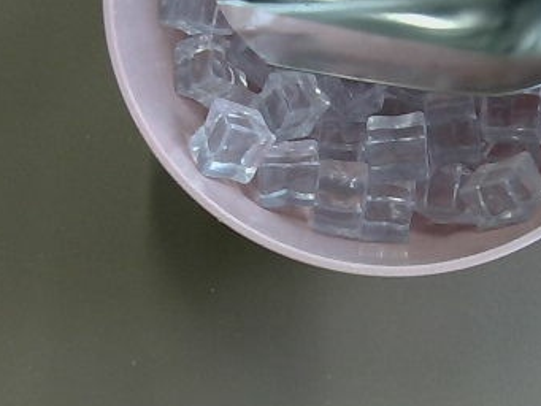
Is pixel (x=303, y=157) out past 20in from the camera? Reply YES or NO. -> NO
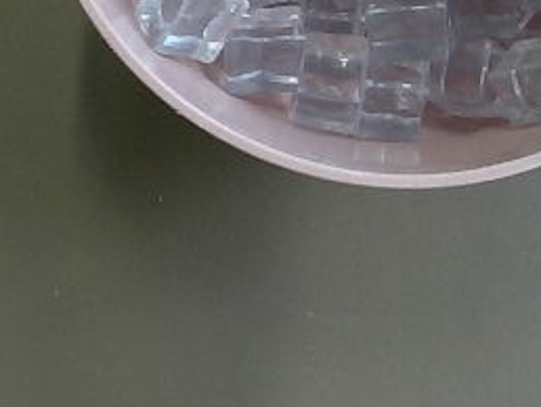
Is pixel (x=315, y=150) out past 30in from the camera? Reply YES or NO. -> NO
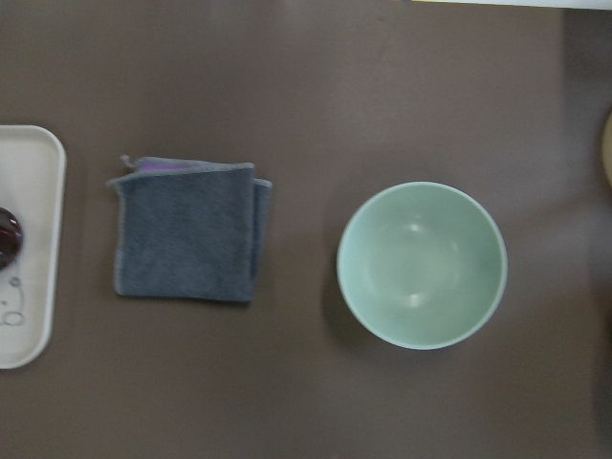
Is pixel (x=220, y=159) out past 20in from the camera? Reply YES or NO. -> NO
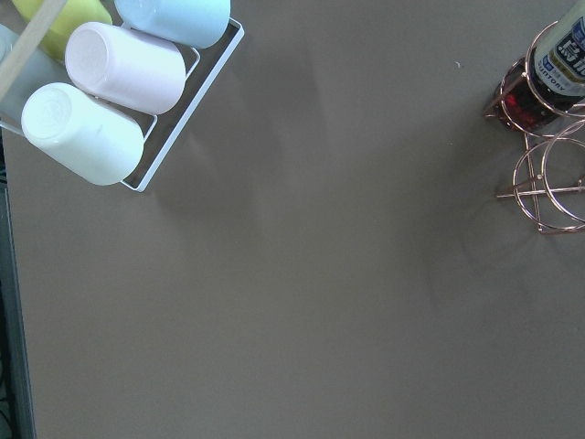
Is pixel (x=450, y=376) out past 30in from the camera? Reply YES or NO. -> NO
